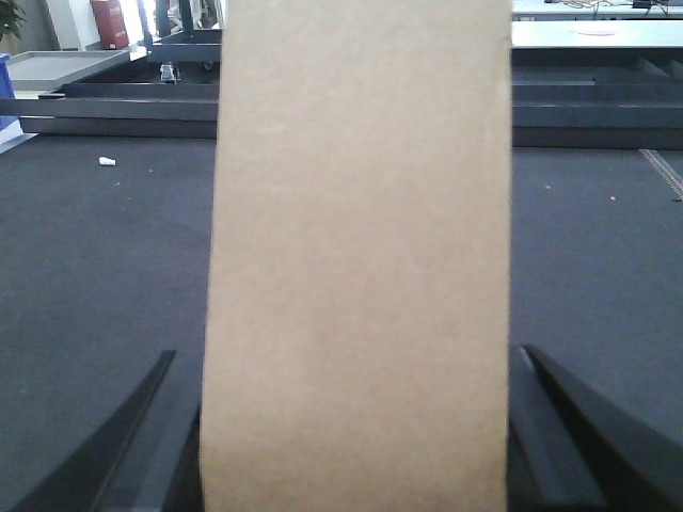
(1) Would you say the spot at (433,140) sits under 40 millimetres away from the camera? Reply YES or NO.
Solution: NO
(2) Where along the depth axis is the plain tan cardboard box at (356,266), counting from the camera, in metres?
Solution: 0.082 metres or so.
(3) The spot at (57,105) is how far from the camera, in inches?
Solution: Roughly 46.0 inches.
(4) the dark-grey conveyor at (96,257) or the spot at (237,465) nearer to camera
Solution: It's the spot at (237,465).
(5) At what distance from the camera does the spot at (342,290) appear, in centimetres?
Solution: 8.2 centimetres.
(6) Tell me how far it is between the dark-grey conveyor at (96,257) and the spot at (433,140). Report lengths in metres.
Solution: They're about 0.745 metres apart.
